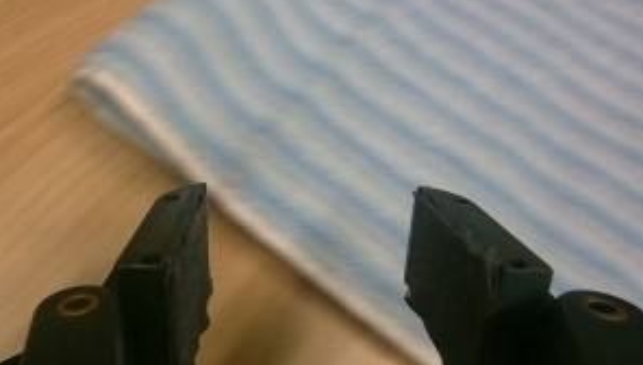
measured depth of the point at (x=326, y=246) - 6.2 in
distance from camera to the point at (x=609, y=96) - 8.9 in
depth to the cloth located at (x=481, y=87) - 8.3 in
